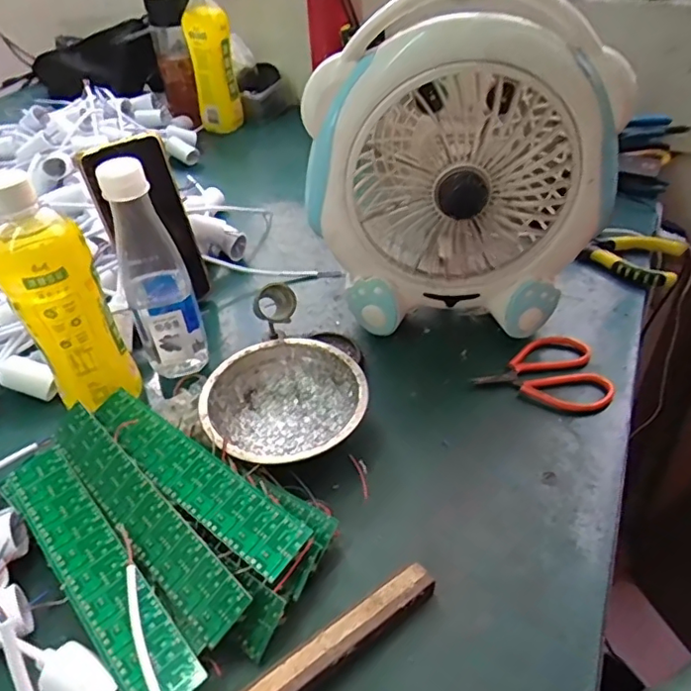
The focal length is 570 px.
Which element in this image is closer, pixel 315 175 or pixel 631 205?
pixel 315 175

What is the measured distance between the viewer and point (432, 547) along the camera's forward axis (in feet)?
1.248

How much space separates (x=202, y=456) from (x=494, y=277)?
296 millimetres

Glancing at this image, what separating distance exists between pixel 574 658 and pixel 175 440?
0.289 m

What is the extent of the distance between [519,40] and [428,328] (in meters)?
0.254

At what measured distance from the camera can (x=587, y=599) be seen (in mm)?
347

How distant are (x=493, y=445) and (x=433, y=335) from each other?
0.446ft

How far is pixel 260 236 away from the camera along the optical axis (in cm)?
71.6

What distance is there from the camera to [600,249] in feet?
2.030

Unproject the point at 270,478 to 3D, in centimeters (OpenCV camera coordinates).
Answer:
(-5.4, 9.7, 41.1)

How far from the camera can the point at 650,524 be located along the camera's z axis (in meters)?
1.161

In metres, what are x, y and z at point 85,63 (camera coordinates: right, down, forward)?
(-0.496, -0.537, 1.080)

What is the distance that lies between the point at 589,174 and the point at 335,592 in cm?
36.1

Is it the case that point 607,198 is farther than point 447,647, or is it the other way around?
point 607,198

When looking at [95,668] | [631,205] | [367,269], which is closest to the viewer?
[95,668]

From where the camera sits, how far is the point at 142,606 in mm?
331

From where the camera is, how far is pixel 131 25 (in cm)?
105.5

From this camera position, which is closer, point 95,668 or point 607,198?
point 95,668

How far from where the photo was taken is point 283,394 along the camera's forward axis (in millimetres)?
488

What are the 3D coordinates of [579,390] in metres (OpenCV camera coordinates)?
(0.199, 0.038, 0.482)

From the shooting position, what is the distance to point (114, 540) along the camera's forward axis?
36.2 cm

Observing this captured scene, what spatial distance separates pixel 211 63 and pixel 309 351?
621 millimetres

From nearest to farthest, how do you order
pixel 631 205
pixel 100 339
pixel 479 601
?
1. pixel 479 601
2. pixel 100 339
3. pixel 631 205
